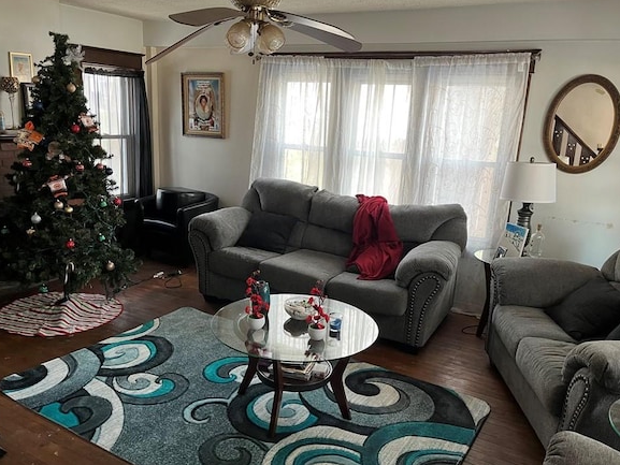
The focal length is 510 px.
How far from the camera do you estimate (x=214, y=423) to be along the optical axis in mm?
2731

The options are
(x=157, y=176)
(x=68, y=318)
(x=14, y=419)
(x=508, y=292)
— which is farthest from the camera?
(x=157, y=176)

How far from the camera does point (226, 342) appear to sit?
2.71m

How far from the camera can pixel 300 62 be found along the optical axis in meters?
4.86

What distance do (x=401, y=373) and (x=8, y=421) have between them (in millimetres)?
2313

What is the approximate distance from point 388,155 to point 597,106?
5.40ft

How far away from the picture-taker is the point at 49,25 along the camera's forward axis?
453 cm

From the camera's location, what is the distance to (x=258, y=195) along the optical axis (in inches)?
190

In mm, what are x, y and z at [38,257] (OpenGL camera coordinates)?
(-2063, -188, -3837)

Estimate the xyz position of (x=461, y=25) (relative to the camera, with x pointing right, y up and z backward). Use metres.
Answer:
(1.22, 1.67, -4.16)

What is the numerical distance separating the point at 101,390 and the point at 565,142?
3.72 metres

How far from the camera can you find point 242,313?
10.2 ft

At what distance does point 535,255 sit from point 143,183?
4194 mm

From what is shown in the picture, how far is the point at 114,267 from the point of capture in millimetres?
4157

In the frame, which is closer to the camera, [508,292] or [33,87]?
[508,292]

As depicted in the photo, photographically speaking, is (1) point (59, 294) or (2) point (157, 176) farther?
(2) point (157, 176)

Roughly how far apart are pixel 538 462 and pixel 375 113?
10.00ft

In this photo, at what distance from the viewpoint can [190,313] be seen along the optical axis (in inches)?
164

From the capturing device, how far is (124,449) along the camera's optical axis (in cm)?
249

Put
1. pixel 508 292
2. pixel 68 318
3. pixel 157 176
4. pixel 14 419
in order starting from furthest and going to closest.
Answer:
pixel 157 176 > pixel 68 318 > pixel 508 292 > pixel 14 419

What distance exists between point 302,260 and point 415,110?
5.32 ft

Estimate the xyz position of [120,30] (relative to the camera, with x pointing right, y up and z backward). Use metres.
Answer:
(-1.99, 2.13, -5.36)

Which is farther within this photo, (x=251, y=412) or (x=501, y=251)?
(x=501, y=251)
